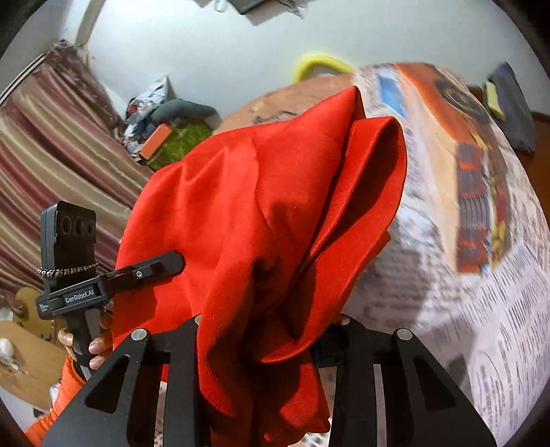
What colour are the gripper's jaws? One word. Black
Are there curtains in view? Yes, there are striped curtains on the left.
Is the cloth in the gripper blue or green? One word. Red
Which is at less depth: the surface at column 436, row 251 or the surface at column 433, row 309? the surface at column 433, row 309
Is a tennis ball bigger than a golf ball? Yes, a tennis ball is bigger than a golf ball.
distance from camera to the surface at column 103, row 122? ~1242 mm
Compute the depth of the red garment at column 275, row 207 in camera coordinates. ~82 mm
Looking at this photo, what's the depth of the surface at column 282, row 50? ~848 mm
